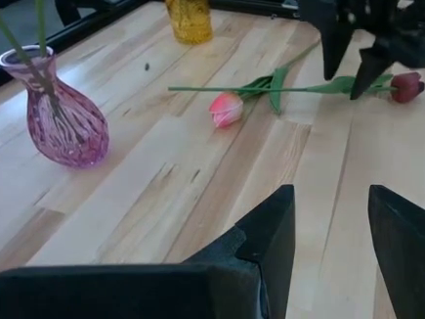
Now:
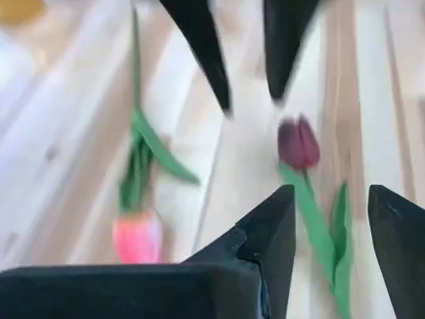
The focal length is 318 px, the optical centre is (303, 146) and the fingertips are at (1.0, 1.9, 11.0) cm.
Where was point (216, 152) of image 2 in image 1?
[345, 154]
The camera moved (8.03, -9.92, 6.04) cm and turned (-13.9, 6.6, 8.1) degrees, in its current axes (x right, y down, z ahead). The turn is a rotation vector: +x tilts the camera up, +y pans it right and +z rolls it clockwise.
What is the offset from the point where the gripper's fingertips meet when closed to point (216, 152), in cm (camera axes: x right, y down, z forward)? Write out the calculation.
Match in image 1: (345, 154)
Lens distortion: small
Corrected for the turn = (345, 154) rotated by (13.9, -6.6, -8.1) degrees = (304, 73)
Shift in x = 304 - 216 = 88 px
Pixels from centre = 304 - 303 = 1 px
Depth = (focal length * move right - pixels from centre * move ahead) / shift = (318 * 8.03 - 1 * 6.04) / 88 = (2553.54 - 6.04) / 88 = 2547.5 / 88 = 28.9 cm
Right of the camera = (x - centre x) * depth / focal length = (216 - 303) * 28.9 / 318 = -7.9 cm
Down from the camera = (y - centre y) * depth / focal length = (152 - 146) * 28.9 / 318 = 0.5 cm
Offset = (right, down, depth) - fingertips = (-7.9, 0.5, 28.9) - (1.0, 1.9, 11.0) = (-8.9, -1.4, 17.9) cm
Would the fingertips close on that exact spot? no
